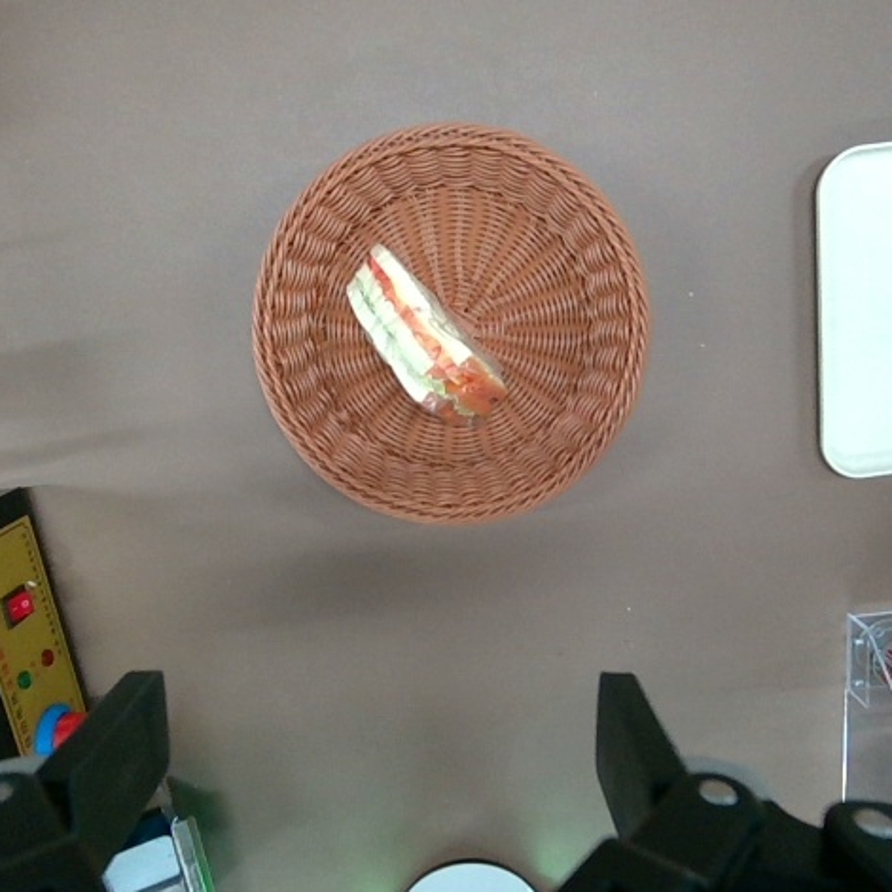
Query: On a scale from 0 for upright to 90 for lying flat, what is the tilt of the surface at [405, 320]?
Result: 40 deg.
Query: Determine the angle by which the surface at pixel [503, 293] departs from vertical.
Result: 89 deg.
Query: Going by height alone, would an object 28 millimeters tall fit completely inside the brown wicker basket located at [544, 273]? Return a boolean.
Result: True
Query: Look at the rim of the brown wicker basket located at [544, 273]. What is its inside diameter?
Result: 275 millimeters.
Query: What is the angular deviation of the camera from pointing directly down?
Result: 12 deg.
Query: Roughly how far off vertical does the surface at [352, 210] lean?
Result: 36 deg.
